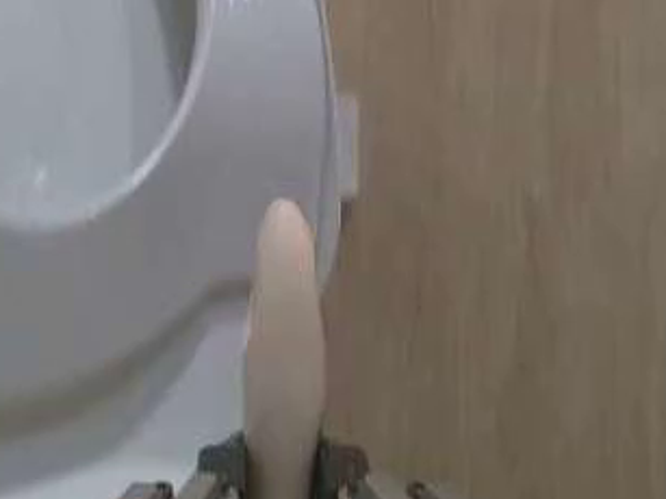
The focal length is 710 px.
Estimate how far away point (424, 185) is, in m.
0.76
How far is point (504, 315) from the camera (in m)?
0.70
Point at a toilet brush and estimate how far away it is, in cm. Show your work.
Pixel: (283, 369)
Edge pixels: (244, 374), (324, 374)
Span in the image = 324 - 244 = 80 px
Real span ≈ 2.0 cm
Distance from the camera = focal length × real span / span in the image = 710 × 2.0 / 80 = 17.8 cm
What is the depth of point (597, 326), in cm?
63.4
